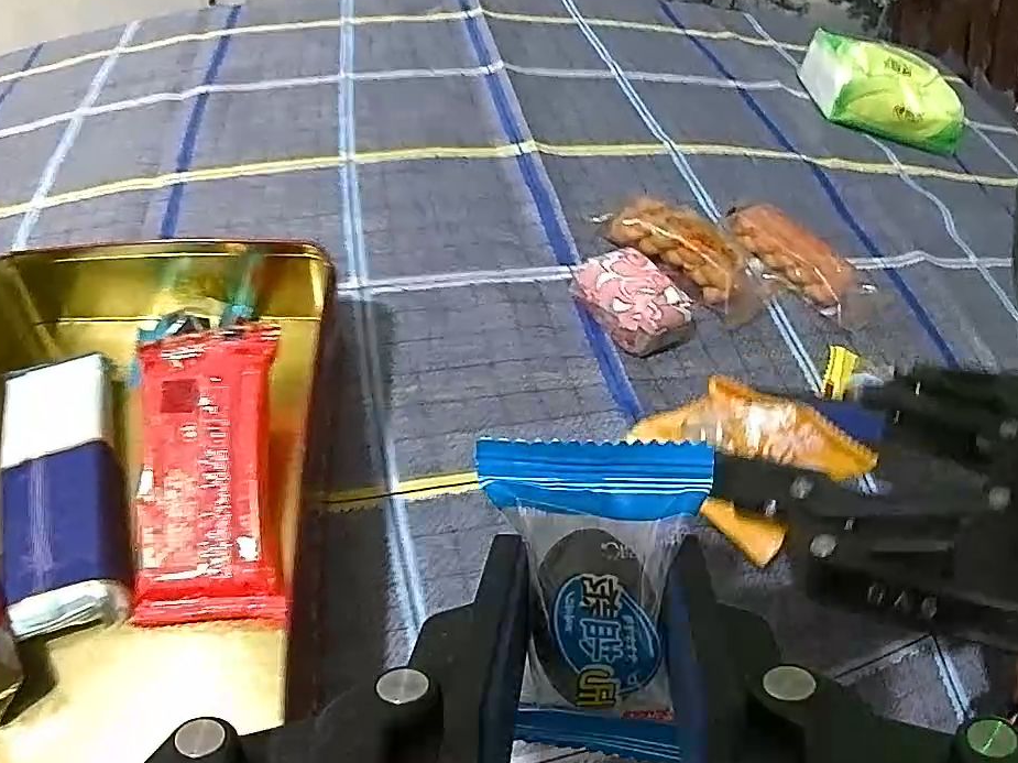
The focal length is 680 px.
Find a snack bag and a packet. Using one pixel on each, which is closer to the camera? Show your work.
Snack bag: pixel (599, 518), depth ≈ 11.6 cm
Packet: pixel (678, 239), depth ≈ 34.3 cm
Comparison: 11.6 < 34.3
Closer: snack bag
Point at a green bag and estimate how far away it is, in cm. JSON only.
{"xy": [867, 85], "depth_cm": 49.3}
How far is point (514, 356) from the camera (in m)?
0.302
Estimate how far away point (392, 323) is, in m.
0.300
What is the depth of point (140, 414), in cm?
23.9
